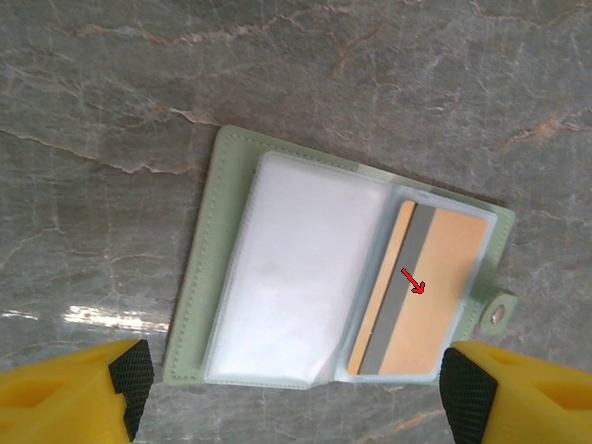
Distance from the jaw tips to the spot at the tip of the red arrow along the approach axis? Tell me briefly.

About 7.5 centimetres.

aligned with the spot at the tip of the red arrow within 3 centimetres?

No.

